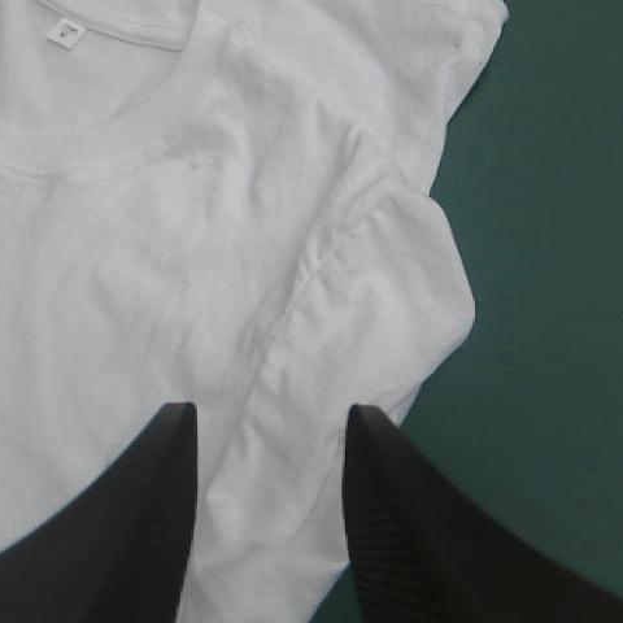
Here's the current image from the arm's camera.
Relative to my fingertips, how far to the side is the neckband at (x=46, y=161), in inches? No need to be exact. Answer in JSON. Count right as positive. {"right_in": -4}
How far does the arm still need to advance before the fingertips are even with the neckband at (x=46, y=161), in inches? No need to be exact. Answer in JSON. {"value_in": 8}
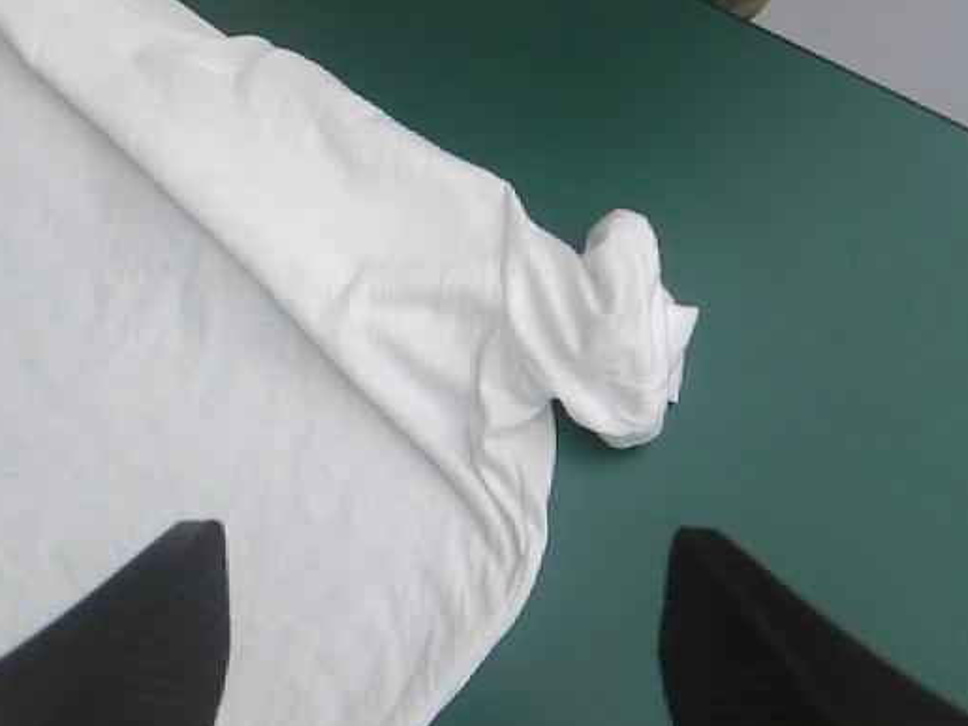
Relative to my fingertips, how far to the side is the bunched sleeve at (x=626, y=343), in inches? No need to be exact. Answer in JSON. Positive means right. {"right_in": 3}
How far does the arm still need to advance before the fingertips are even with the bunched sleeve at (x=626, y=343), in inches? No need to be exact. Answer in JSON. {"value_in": 11}
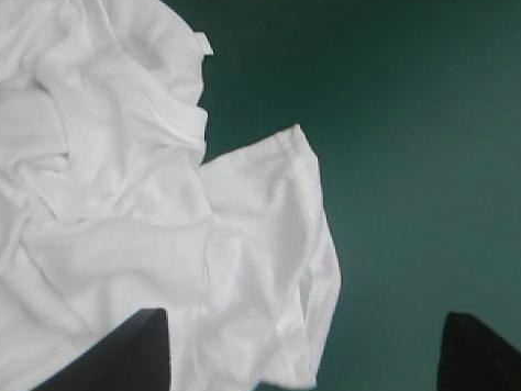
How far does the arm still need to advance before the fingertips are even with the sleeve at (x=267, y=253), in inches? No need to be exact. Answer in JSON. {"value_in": 8}
